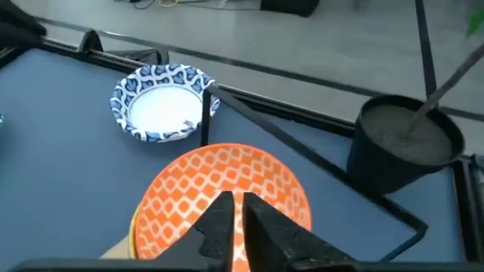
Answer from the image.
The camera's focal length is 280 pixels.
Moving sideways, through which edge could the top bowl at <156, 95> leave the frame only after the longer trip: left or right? right
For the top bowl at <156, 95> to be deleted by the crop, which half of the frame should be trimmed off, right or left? left
